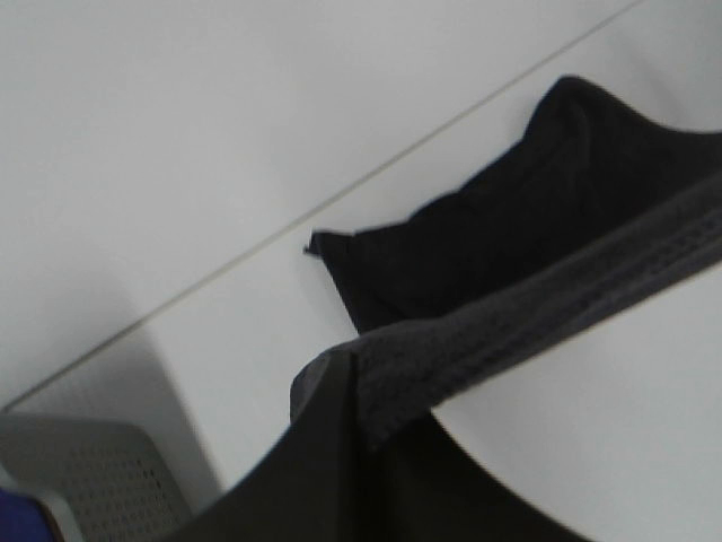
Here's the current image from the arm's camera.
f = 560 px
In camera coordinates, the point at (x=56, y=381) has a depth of 52.8 cm.
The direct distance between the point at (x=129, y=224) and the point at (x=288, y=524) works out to 56.2 cm.
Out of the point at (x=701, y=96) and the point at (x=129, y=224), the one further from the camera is the point at (x=129, y=224).
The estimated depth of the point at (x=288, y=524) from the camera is 6.1 cm.
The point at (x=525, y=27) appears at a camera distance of 55.5 cm.
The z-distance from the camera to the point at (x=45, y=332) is 55.2 cm.
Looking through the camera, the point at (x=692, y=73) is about 50.2 cm away.
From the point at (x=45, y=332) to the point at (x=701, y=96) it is 64.6 cm.
